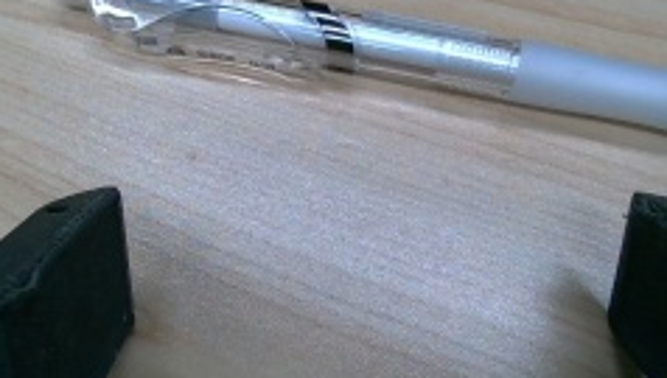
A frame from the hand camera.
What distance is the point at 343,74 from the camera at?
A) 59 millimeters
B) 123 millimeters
B
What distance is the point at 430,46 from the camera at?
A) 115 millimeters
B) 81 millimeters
A
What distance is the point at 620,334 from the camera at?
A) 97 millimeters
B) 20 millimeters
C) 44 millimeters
A
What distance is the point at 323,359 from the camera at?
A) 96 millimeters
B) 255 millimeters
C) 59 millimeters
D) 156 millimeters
A
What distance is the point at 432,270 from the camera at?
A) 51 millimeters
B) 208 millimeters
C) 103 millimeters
C
